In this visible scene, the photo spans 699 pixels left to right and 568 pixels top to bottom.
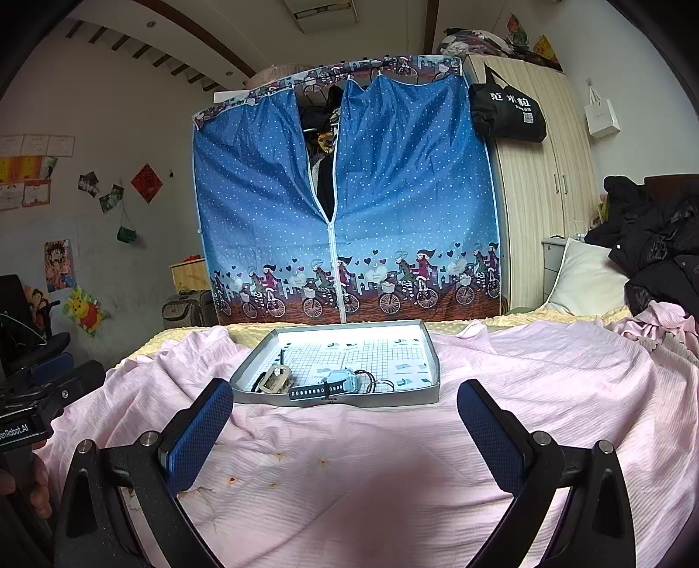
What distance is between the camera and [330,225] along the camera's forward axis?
1179 millimetres

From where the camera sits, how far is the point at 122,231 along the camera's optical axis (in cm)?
166.3

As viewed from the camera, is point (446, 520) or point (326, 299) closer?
point (446, 520)

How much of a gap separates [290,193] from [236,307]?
26.39 inches

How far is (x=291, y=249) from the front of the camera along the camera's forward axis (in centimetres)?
123.4

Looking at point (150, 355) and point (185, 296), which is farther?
point (185, 296)

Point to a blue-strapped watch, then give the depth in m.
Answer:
[330, 387], 0.359 m

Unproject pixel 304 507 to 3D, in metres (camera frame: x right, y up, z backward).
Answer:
(-0.038, -0.188, -0.194)

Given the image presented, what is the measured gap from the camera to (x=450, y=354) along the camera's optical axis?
0.447 meters

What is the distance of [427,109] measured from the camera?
37.29 inches

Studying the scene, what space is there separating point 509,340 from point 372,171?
953 millimetres

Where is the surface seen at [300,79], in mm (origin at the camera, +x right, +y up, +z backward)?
(-236, 1178, -1028)

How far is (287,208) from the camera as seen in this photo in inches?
47.24

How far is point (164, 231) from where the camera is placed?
7.236ft

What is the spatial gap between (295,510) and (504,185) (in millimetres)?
1391

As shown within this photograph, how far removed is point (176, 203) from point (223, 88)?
6.315ft

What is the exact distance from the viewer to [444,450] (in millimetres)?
260

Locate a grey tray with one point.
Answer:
(433, 363)
